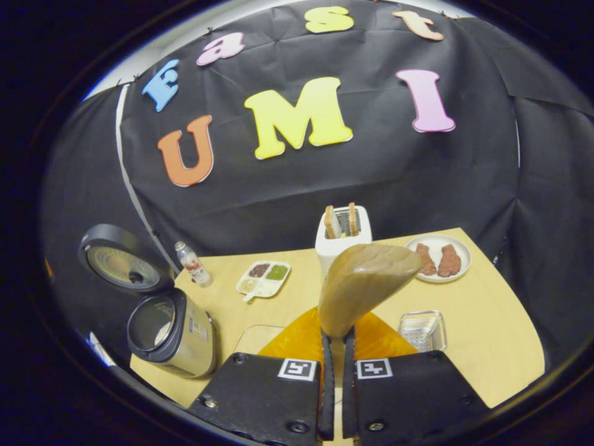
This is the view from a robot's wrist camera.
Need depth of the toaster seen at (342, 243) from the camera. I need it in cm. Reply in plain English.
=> The range from the camera to the toaster seen at (342, 243) is 41.5 centimeters.
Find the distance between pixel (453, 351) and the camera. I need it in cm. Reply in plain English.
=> The camera sees pixel (453, 351) at a depth of 20.3 centimeters.
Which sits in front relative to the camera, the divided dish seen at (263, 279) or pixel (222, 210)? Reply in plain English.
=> Of the divided dish seen at (263, 279) and pixel (222, 210), the camera is closer to the divided dish seen at (263, 279).
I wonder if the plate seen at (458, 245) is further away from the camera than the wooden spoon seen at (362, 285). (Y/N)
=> Y
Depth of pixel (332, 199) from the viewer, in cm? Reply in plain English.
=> Pixel (332, 199) sits 72.0 centimeters from the camera.
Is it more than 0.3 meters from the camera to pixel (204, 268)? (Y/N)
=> Y
